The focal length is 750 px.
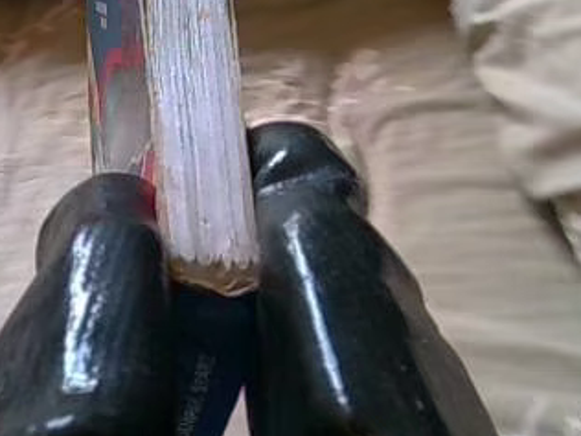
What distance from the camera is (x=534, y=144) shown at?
0.472 meters

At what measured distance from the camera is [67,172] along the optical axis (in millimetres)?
549

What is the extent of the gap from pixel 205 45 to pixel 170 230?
0.093ft

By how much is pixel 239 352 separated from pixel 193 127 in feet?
0.086

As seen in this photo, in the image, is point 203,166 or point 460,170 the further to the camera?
point 460,170

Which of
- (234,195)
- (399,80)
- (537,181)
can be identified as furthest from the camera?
(399,80)

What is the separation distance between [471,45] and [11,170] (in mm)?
360

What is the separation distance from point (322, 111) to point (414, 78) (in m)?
0.075

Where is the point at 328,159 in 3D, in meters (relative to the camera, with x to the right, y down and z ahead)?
(0.004, -0.007, 0.087)

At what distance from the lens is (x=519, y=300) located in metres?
0.448

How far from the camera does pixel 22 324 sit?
2.47 inches

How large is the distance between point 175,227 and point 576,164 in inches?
15.87

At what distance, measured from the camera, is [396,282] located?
71mm

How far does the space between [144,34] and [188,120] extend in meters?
0.015

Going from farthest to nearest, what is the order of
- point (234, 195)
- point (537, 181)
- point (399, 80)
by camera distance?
point (399, 80)
point (537, 181)
point (234, 195)

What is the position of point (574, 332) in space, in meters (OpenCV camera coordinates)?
(0.154, 0.064, 0.429)

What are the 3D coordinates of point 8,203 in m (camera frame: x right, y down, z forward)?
(-0.215, -0.011, 0.533)

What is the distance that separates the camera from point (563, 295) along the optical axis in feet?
1.461

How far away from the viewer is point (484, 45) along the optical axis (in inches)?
21.56

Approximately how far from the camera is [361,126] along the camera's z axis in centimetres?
56.0

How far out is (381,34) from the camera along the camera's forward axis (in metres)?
0.620

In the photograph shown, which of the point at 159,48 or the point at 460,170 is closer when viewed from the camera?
the point at 159,48

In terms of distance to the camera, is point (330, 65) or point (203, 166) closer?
point (203, 166)
